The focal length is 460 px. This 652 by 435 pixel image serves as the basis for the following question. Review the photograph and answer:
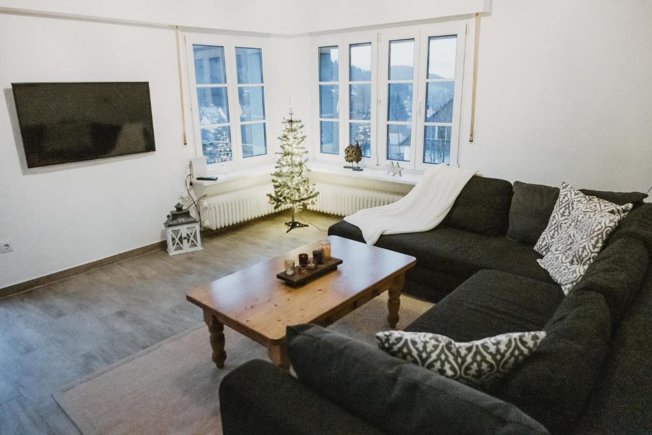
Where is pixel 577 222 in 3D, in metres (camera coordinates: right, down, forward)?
(1.60, 0.03, 2.94)

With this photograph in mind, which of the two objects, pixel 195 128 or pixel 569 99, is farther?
pixel 195 128

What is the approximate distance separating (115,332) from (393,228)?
87.1 inches

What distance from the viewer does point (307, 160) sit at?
5730 mm

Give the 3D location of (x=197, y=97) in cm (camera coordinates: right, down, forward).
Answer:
(-137, -129, 494)

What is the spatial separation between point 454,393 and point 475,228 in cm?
268

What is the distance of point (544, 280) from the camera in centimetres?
289

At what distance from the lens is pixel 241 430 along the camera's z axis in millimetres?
1488

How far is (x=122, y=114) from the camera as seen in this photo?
4.27m

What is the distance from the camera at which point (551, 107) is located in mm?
4043

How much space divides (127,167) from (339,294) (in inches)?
112

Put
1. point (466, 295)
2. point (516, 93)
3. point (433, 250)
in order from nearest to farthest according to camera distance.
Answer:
point (466, 295)
point (433, 250)
point (516, 93)

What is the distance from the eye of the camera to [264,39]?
5.54 metres

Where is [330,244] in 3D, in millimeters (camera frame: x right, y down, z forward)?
(28, 182, 3072)

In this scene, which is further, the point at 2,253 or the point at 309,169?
the point at 309,169

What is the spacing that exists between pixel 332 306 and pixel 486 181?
6.73ft

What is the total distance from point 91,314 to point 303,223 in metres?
2.70

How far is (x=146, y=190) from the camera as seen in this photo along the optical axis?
4.62 meters

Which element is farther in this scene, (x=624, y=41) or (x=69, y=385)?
(x=624, y=41)

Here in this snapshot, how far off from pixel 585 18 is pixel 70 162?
14.7 ft

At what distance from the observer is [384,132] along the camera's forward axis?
5289mm

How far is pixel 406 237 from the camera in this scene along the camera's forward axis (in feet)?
12.0

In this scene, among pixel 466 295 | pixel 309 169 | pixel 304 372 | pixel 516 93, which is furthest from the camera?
pixel 309 169
